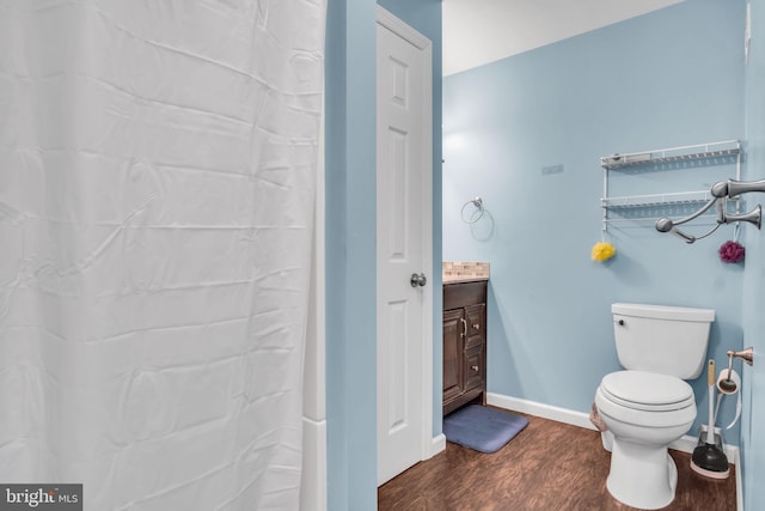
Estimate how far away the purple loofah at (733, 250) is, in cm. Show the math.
Edge pixels: (718, 252), (745, 252)
Physical size ≈ 13.3 cm
Size in the image = 745 - 718 = 27 px
Focal length ≈ 410 px
Depth = focal length * physical size / size in the image = 410 * 13.3 / 27 = 202.0 cm
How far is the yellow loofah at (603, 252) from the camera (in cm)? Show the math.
Edge pixels: (591, 252), (616, 252)
Physical size ≈ 14.4 cm
Size in the image = 616 - 591 = 25 px
Depth = focal length * physical size / size in the image = 410 * 14.4 / 25 = 236.2 cm
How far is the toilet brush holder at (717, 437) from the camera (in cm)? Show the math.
Edge pixels: (697, 440), (724, 439)
Physical size ≈ 13.4 cm
Size in the image = sqrt((724 - 697)^2 + (440 - 439)^2) = 27 px
Depth = focal length * physical size / size in the image = 410 * 13.4 / 27 = 203.5 cm
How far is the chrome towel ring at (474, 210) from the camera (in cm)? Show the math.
Edge pixels: (473, 198), (473, 224)
Physical size ≈ 18.8 cm
Size in the image = 224 - 198 = 26 px
Depth = focal length * physical size / size in the image = 410 * 18.8 / 26 = 296.5 cm
